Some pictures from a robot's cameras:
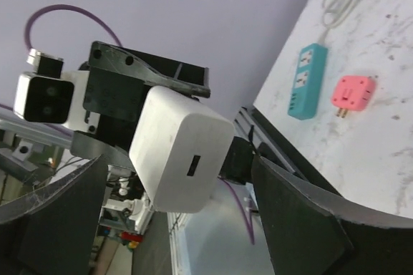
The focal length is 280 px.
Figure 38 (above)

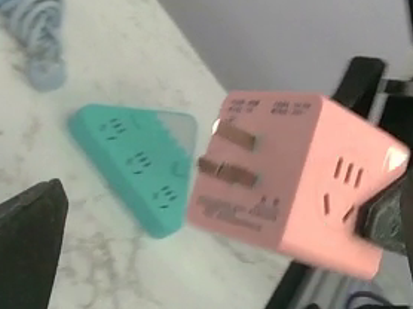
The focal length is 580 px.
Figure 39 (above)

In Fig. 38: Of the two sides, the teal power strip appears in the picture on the right.
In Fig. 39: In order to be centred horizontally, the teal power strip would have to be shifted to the right.
